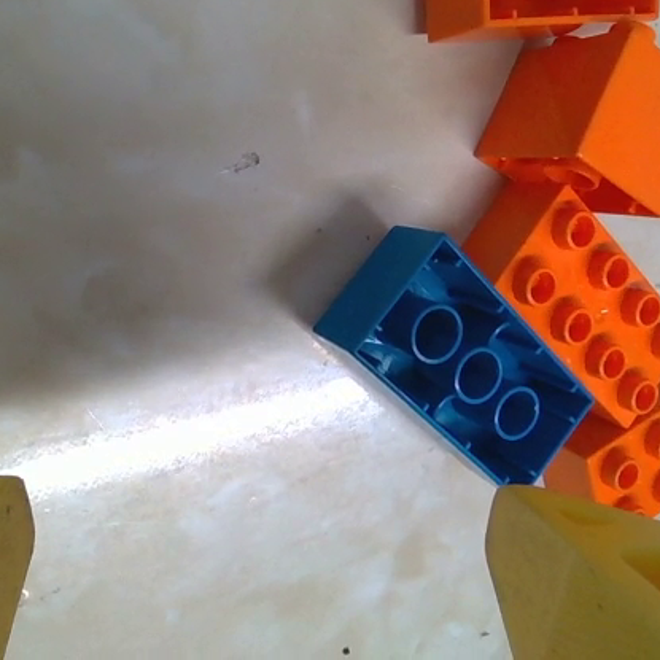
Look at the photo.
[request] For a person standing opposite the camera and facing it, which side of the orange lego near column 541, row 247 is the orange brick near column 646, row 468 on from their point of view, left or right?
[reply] left
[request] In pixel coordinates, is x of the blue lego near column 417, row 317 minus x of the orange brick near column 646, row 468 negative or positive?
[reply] negative
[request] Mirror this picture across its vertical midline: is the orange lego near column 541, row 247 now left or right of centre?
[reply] left
